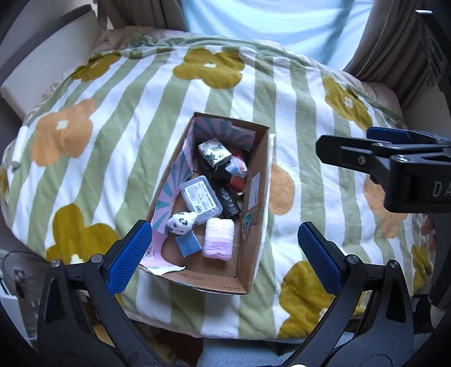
[request] camera to the panda plush distance pls
Answer in centimetres. Roughly is fine. Answer in JSON.
[reply] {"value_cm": 29}
[request] Say which is nearer to the lens: the pink towel roll or the tissue pack. Answer in JSON.
[reply] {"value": "pink towel roll"}
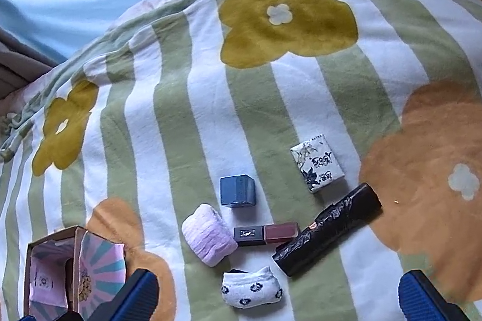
[request] camera to the pink towel roll at 208,234 distance pls
Answer in centimetres. Roughly is fine. Answer in JSON.
[reply] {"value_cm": 33}
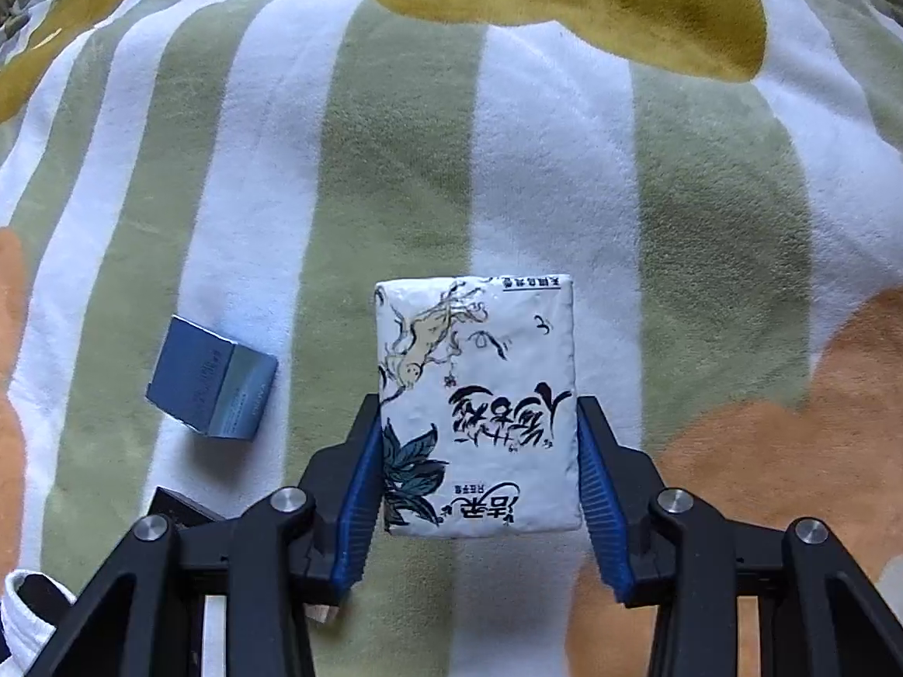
[request] camera to the white tissue pack distance pls
Answer in centimetres. Roughly is fine. Answer in JSON.
[reply] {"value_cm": 10}
